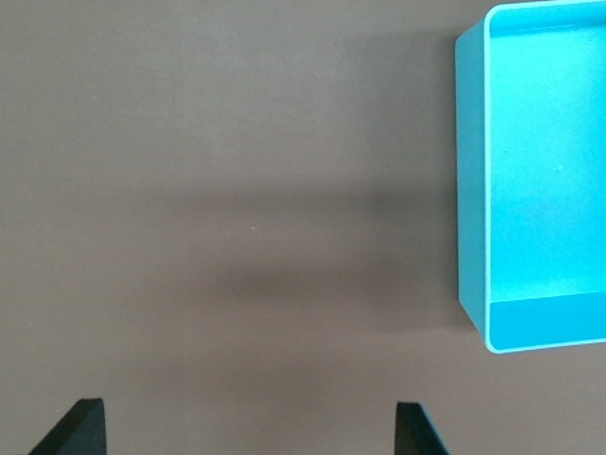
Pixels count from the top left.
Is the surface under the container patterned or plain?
Plain, with soft shadows

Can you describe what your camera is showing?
An open, empty container sits at the right of a plain surface, with the dark tips of my gripper showing at the bottom edge.

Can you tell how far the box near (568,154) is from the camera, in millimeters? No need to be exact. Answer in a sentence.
It's about 550 mm away.

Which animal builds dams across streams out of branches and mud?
Beavers build dams out of branches and mud.

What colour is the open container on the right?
Bright blue

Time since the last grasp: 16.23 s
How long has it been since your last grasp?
It has been 16.23 s since my last grasp.

